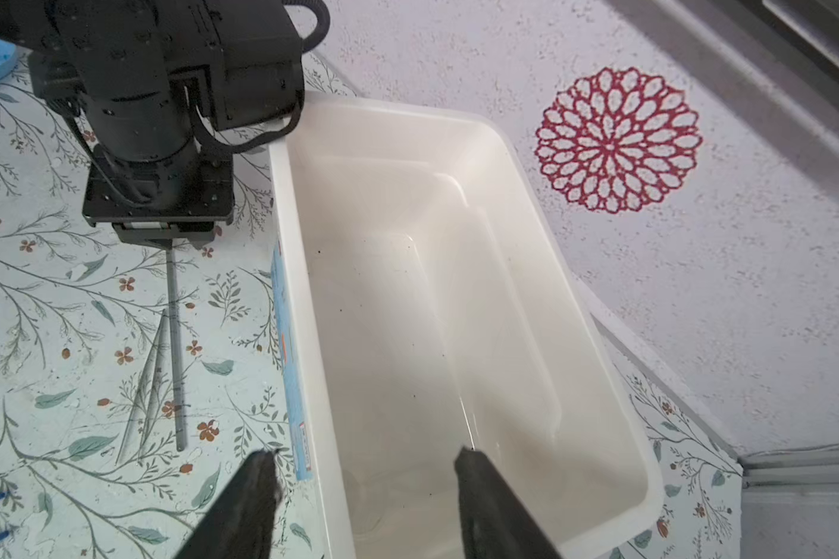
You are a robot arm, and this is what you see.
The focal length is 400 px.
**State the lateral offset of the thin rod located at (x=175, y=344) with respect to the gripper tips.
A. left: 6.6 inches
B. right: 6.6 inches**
A.

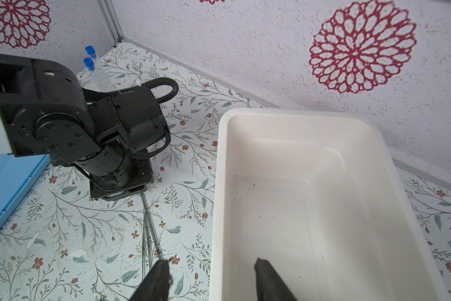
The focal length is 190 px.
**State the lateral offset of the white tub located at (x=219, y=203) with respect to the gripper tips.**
Right: 0.4 inches

